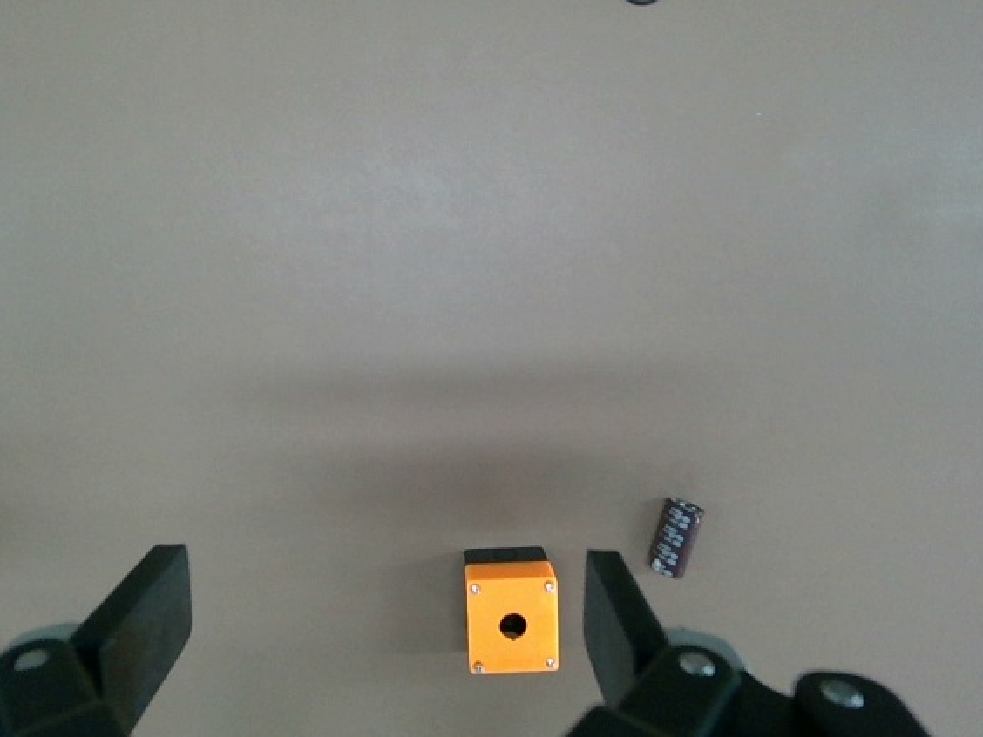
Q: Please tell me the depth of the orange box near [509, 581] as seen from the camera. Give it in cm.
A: 53.6
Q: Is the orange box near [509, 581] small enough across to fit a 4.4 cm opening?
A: no
